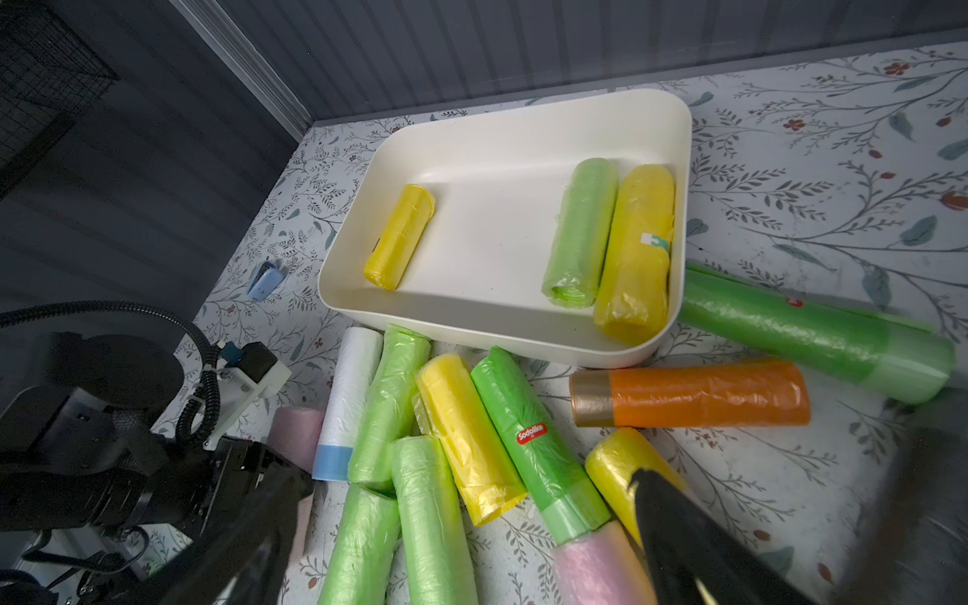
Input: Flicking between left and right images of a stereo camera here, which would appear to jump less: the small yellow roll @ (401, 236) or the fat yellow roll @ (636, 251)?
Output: The small yellow roll
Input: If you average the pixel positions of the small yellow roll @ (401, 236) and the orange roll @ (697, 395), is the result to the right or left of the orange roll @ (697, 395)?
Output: Left
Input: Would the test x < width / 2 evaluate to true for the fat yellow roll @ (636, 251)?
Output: No
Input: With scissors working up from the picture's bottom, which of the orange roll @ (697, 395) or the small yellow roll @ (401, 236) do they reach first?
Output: The orange roll
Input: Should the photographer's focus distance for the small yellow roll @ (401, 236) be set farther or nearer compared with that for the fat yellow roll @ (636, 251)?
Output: Farther
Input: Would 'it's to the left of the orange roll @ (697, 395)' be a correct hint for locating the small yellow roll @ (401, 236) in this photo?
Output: Yes
